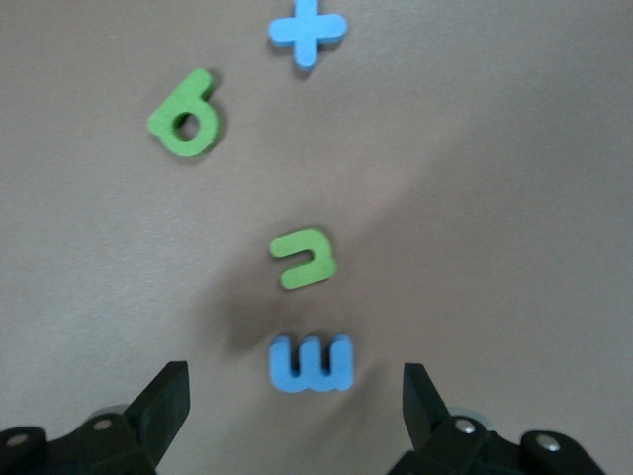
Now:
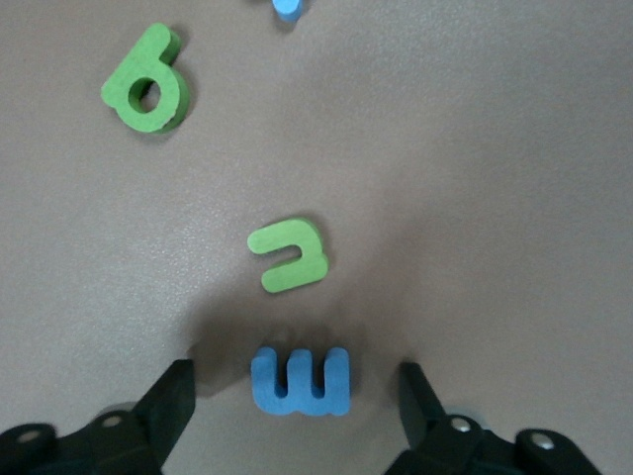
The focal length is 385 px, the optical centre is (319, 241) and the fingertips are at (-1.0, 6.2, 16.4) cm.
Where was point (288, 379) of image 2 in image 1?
[300, 362]
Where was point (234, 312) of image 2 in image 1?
[254, 305]
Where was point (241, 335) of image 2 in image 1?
[260, 325]
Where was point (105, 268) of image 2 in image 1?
[139, 270]
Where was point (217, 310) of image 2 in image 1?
[239, 304]
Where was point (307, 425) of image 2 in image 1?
[314, 401]
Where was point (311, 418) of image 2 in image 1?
[319, 393]
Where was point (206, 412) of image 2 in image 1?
[226, 392]
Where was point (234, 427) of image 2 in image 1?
[251, 405]
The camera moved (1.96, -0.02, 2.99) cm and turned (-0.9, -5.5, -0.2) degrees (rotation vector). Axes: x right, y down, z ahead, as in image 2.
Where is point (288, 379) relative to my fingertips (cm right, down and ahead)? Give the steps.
Match in image 1: (300, 362)
Lens distortion: small
Without the rotation = (300, 362) rotated by (0.9, 5.5, 0.2) degrees = (337, 355)
Disparity in x = 337 - 288 = 49 px
Pixels from centre = 337 - 319 = 18 px
Depth = (focal length * move right - pixels from centre * move ahead) / disparity = (385 * 1.96 - 18 * 2.99) / 49 = (754.6 - 53.82) / 49 = 700.78 / 49 = 14.3 cm
Right of the camera = (x - centre x) * depth / focal length = (288 - 319) * 14.3 / 385 = -1.2 cm
Down from the camera = (y - centre y) * depth / focal length = (379 - 241) * 14.3 / 385 = 5.1 cm
From the fingertips = (right, down, depth) - fingertips = (-1.2, 5.1, 14.3) - (-1.0, 6.2, 16.4) = (-0.2, -1.1, -2.1) cm
If I closed now, would that point be between the fingertips? maybe
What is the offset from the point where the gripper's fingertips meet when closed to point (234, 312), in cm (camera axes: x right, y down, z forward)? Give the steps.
Match in image 1: (254, 305)
Lens distortion: small
Without the rotation = (254, 305) rotated by (0.9, 5.5, 0.2) degrees = (291, 298)
Disparity in x = 291 - 234 = 57 px
Pixels from centre = 291 - 319 = -28 px
Depth = (focal length * move right - pixels from centre * move ahead) / disparity = (385 * 1.96 - (-28) * 2.99) / 57 = (754.6 - (-83.72)) / 57 = 838.32 / 57 = 14.7 cm
Right of the camera = (x - centre x) * depth / focal length = (234 - 319) * 14.7 / 385 = -3.2 cm
Down from the camera = (y - centre y) * depth / focal length = (312 - 241) * 14.7 / 385 = 2.7 cm
From the fingertips = (right, down, depth) - fingertips = (-3.2, 2.7, 14.7) - (-1.0, 6.2, 16.4) = (-2.2, -3.5, -1.7) cm
If I closed now, would that point be between the fingertips? no
